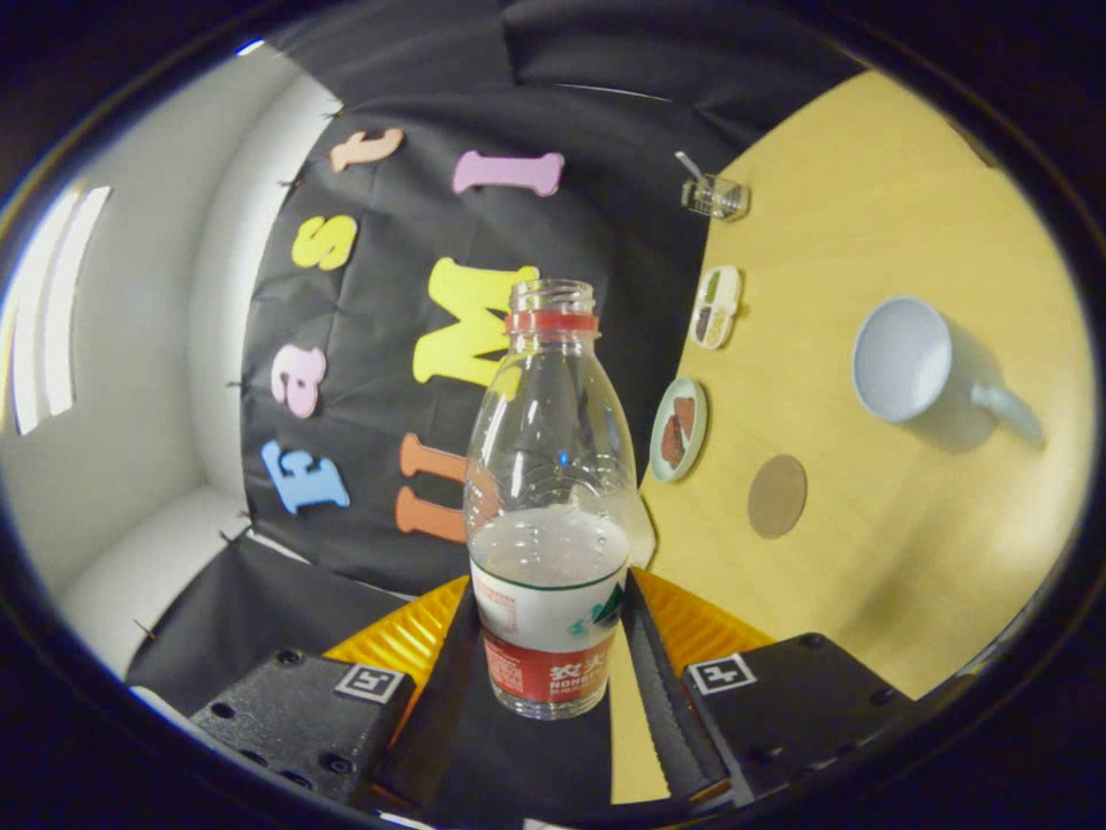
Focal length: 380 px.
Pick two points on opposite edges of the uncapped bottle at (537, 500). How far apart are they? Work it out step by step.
Actual span ~ 5.4 cm
Endpoints: (464, 511), (635, 487)
Span in the image = sqrt((635 - 464)**2 + (511 - 487)**2) = 173 px
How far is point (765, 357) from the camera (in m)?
0.443
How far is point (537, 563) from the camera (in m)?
0.103
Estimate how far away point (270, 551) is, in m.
1.044
